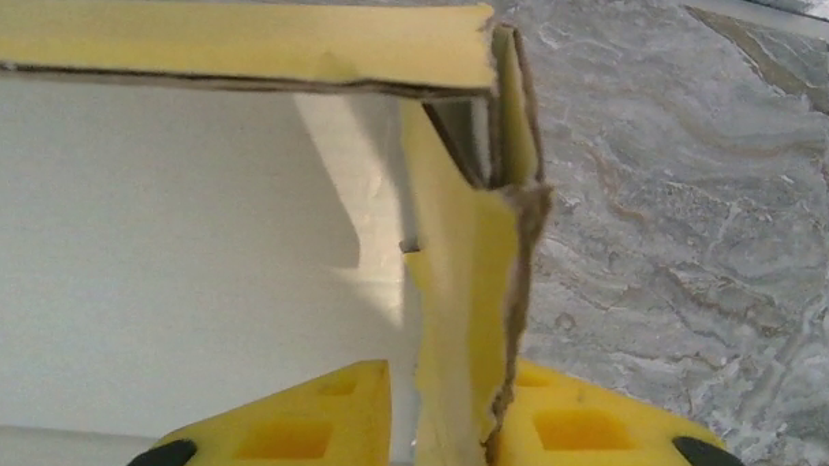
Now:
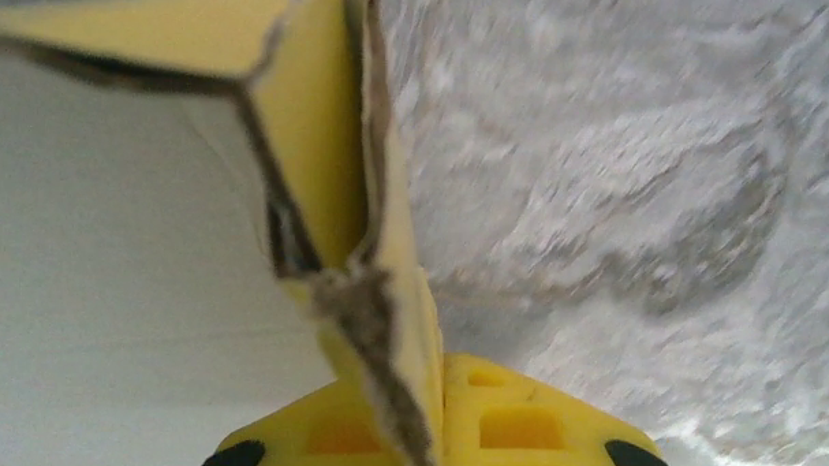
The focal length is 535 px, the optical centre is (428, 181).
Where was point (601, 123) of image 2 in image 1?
hidden
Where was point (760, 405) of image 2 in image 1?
out of view
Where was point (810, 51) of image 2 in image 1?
[724, 386]
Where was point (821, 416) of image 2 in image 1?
out of view
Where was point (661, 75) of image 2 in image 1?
[600, 384]
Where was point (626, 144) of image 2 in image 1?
hidden
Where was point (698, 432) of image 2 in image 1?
out of view
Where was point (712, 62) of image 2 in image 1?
[641, 381]
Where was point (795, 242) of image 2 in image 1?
out of view
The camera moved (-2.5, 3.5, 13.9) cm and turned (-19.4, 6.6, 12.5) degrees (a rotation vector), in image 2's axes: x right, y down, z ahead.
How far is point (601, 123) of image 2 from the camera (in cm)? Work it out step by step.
In image 1: hidden, so can't triangulate
Depth by eye ~ 24.0 cm
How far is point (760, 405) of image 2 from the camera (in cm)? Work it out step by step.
In image 1: out of view, so can't triangulate
Depth by eye ~ 28.2 cm
